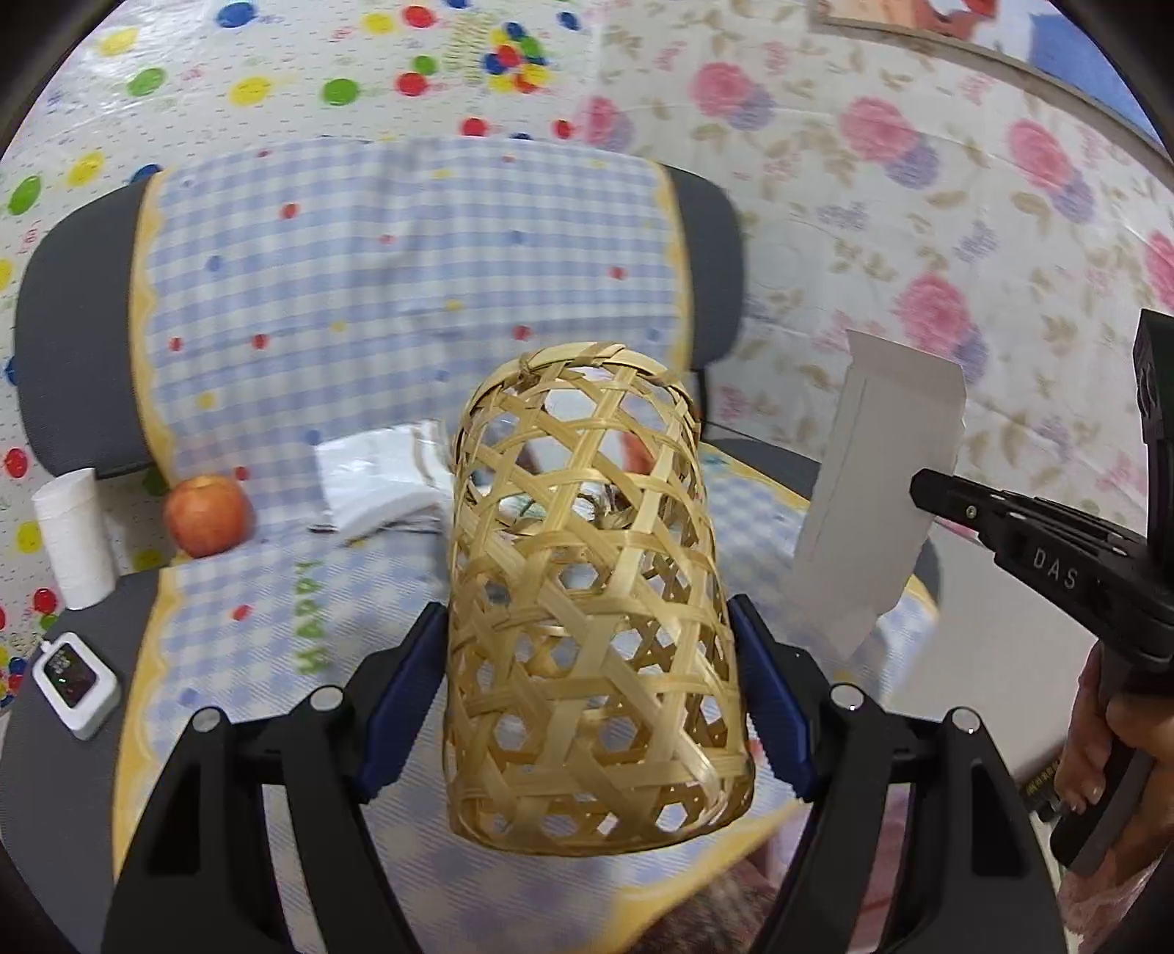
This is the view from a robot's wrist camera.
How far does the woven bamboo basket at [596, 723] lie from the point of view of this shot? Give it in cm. Looks like 7.6 centimeters.
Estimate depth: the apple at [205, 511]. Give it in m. The depth is 0.268 meters.
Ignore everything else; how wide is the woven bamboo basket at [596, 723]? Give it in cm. 6.4 centimeters or so.
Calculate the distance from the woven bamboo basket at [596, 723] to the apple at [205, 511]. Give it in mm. Approximately 363 millimeters.
